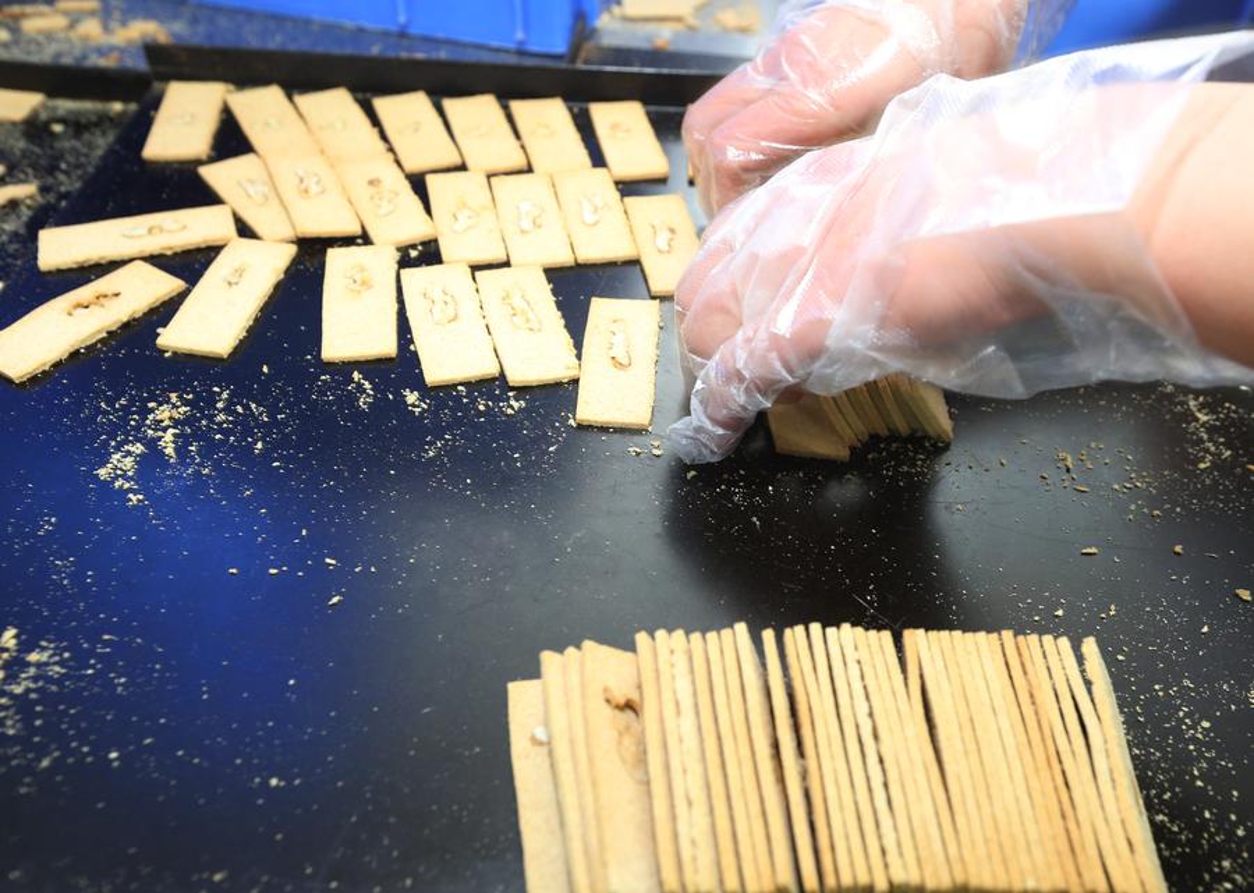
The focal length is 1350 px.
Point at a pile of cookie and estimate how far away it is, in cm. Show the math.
Pixel: (860, 417)
Edge pixels: (771, 431), (945, 404)
Apparent span = sqrt((945 - 771)^2 + (431 - 404)^2) = 176 px
Actual span: about 5.6 cm
Depth = focal length * actual span / apparent span = 1350 * 5.6 / 176 = 43.0 cm
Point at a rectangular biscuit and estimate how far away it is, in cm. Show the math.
Pixel: (135, 237)
Edge pixels: (39, 251), (234, 222)
Apparent span = sqrt((234 - 39)^2 + (251 - 222)^2) = 197 px
Actual span: about 7.1 cm
Depth = focal length * actual span / apparent span = 1350 * 7.1 / 197 = 48.7 cm
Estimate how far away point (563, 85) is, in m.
0.561
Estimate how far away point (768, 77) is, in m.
0.449
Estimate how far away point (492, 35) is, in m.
0.605
